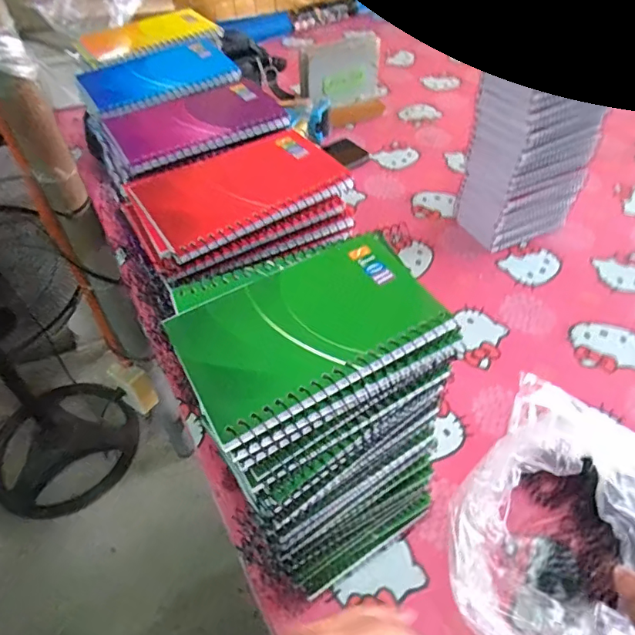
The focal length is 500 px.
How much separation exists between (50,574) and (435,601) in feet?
3.98

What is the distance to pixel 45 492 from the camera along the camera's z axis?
137.8cm

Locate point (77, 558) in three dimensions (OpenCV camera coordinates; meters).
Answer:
(-0.615, 0.617, 1.286)

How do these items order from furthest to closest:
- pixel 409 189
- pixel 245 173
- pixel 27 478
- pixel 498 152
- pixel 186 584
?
pixel 27 478 → pixel 186 584 → pixel 409 189 → pixel 498 152 → pixel 245 173

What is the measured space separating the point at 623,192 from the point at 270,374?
750 millimetres

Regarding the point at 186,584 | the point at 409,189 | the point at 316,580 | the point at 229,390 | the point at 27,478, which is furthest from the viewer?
the point at 27,478

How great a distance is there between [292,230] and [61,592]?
1.32 meters

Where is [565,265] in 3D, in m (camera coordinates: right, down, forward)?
(0.332, -0.070, 0.673)

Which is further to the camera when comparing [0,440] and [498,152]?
[0,440]

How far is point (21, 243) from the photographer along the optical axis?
3.227 feet

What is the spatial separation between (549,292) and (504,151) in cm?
18.7

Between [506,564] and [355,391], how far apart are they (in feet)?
0.97

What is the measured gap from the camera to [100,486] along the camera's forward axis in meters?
1.38

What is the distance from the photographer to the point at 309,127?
87.2 cm

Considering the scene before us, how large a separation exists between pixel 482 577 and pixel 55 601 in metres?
1.24

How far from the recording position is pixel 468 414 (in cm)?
53.6

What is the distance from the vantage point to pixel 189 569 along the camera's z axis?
47.07 inches

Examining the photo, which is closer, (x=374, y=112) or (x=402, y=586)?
(x=402, y=586)

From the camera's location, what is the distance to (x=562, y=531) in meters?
0.45

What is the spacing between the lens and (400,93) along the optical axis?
1011mm

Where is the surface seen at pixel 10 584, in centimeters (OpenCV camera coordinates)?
(-76.6, 66.6, 125.0)

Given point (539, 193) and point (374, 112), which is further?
point (374, 112)

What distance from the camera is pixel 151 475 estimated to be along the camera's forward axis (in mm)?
1369
